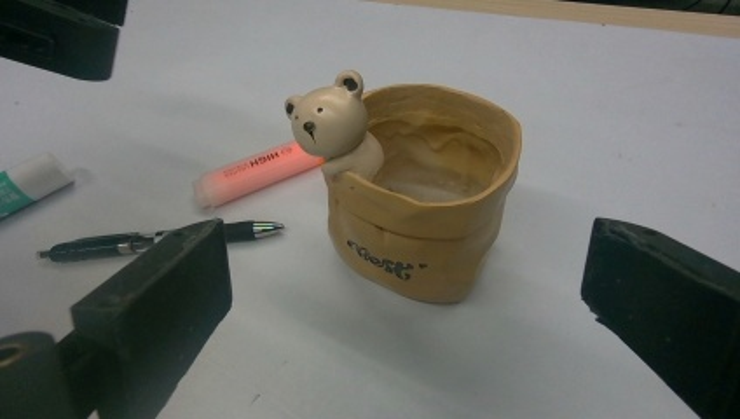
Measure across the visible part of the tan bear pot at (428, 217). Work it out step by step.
Physical size ≈ 9.2 cm
Edge pixels: (380, 283), (462, 93)
Size in pixels = √((462 - 380)² + (283 - 93)²) = 207 px
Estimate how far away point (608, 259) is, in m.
0.083
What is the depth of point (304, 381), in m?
0.166
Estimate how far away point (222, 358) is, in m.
0.177
